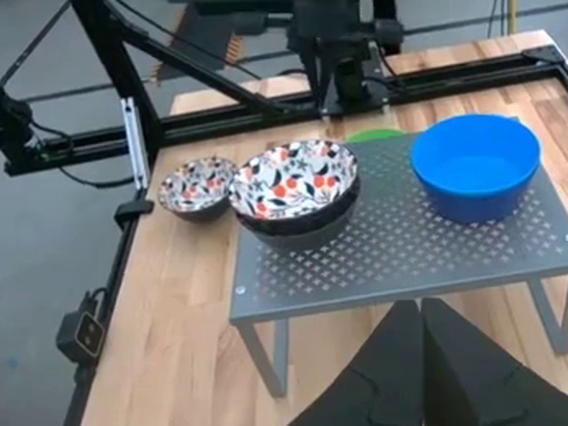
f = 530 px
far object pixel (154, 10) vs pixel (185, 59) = Pixel (154, 10)
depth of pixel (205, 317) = 681 millimeters
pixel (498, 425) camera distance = 57 millimeters
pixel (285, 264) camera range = 504 millimeters
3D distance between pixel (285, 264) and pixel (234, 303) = 59 millimeters
